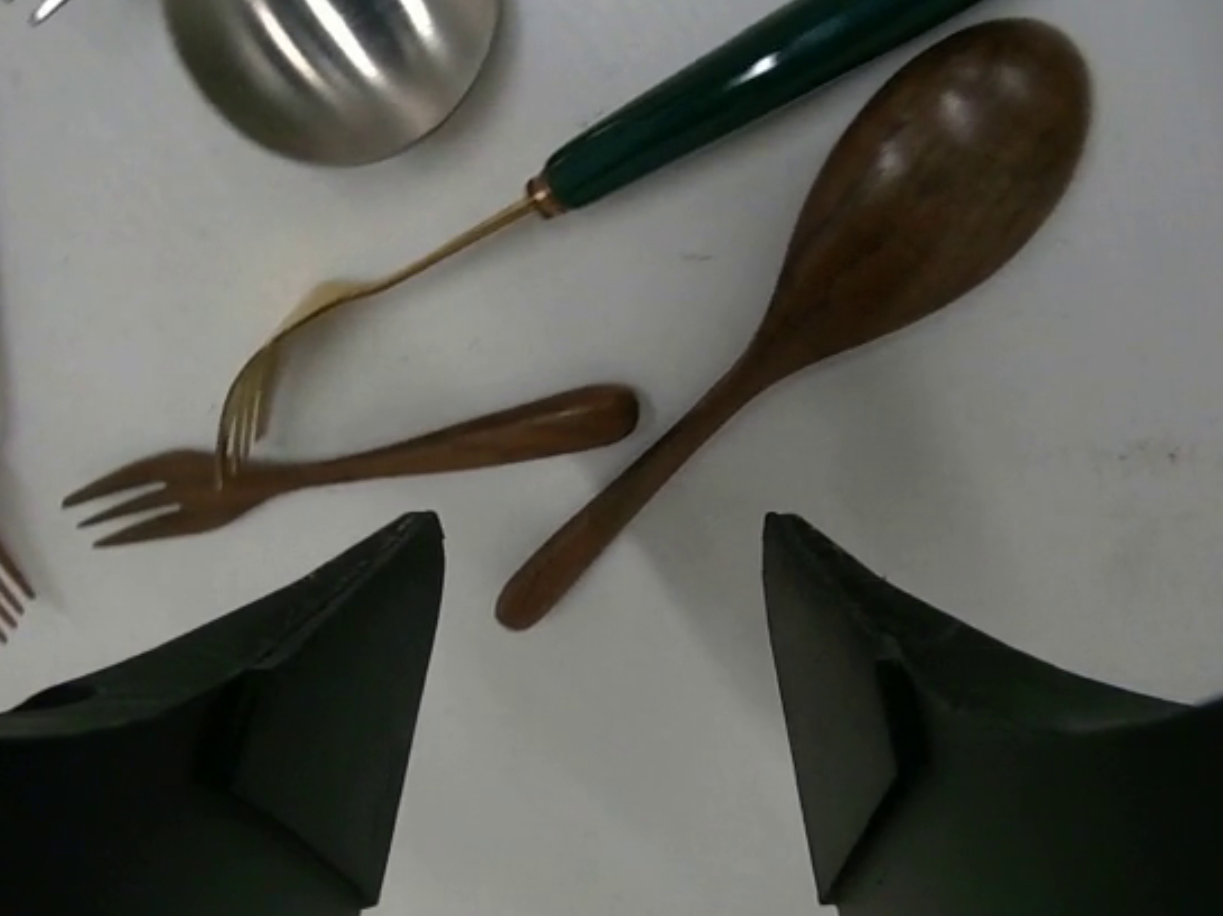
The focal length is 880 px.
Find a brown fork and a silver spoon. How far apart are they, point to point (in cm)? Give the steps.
Brown fork: pixel (357, 461), depth: about 20.0 cm
Silver spoon: pixel (335, 12), depth: about 13.3 cm
Difference across the image: about 7.2 cm
Depth difference = 20.0 - 13.3 = 6.7 cm
Distance = sqrt(difference across the image^2 + depth difference^2) = sqrt(7.2^2 + 6.7^2) = 9.8 cm
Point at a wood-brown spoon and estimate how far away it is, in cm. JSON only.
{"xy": [916, 203], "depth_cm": 13.0}
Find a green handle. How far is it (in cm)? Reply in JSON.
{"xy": [804, 46], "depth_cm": 12.5}
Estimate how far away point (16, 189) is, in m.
0.188
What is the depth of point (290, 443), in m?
0.206
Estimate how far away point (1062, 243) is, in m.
0.137
